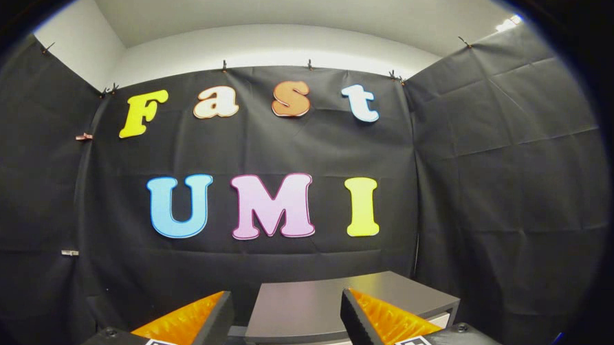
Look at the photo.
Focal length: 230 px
What's the camera's distance to the spot at pixel <290, 248>? (in inches) A rough figure will do. Reply in plain English.
The distance between the lens and the spot at pixel <290, 248> is 35 inches.
Could you tell me how far apart the spot at pixel <433, 284> and the spot at pixel <242, 334> really are? (in inches) A rough figure will do. Reply in plain English.
The spot at pixel <433, 284> and the spot at pixel <242, 334> sit about 35 inches from each other.
Now find how far the spot at pixel <157, 293> is from the spot at pixel <97, 165>. (in inches) A rough figure will do. Reply in plain English.
The direct distance between the spot at pixel <97, 165> and the spot at pixel <157, 293> works out to 33 inches.
the spot at pixel <376, 47> vs the spot at pixel <428, 223>, which is further away
Reply in plain English.
In terms of distance to the camera, between the spot at pixel <376, 47> and the spot at pixel <428, 223> the larger belongs to the spot at pixel <376, 47>.
Camera distance of the spot at pixel <97, 165>? (in inches) A rough figure will do. Reply in plain English.
The spot at pixel <97, 165> appears at a camera distance of 32 inches.
How much distance separates the camera from the spot at pixel <433, 284>? (in inches) A rough figure will do. Reply in plain English.
From the viewpoint of this photo, the spot at pixel <433, 284> is 33 inches away.
farther from camera: the spot at pixel <242, 334> than the spot at pixel <157, 293>?
No.
